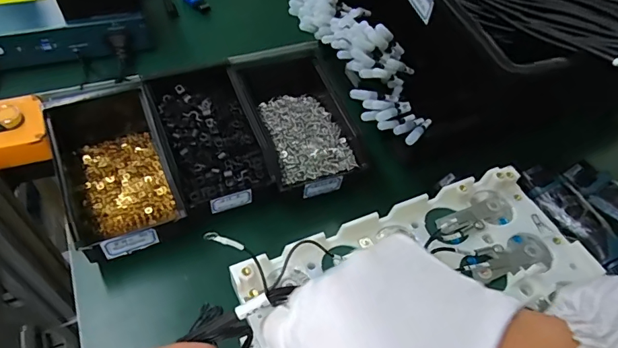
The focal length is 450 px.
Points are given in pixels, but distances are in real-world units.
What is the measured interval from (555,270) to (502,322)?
0.151 meters

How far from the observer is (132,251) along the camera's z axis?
437 millimetres

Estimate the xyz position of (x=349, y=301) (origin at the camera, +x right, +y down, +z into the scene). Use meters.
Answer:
(0.018, 0.057, 0.198)

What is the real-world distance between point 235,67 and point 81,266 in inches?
10.70

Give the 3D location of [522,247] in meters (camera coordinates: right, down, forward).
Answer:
(0.150, 0.052, 0.321)

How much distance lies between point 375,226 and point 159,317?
0.806 feet

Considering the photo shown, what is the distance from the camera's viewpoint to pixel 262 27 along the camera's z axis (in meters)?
1.184

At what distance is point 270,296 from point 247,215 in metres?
0.218

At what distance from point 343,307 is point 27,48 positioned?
59.2 cm

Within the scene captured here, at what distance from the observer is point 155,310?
16.98 inches

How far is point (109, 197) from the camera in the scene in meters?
0.476

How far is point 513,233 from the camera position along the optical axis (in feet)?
1.084

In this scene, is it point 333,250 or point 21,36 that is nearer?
point 333,250

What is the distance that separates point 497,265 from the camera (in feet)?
1.019

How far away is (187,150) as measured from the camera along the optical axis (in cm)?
48.0

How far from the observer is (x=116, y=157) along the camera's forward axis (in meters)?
0.507

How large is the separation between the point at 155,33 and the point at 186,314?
451mm

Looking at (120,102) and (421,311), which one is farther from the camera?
(120,102)

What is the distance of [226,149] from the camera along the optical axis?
1.599 feet

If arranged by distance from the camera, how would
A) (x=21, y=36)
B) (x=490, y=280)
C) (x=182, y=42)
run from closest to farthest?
(x=490, y=280)
(x=21, y=36)
(x=182, y=42)

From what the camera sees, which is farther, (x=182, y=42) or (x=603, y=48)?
(x=182, y=42)

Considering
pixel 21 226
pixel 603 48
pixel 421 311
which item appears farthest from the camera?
pixel 21 226

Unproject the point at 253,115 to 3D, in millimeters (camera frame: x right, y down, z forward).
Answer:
(-61, -63, 492)
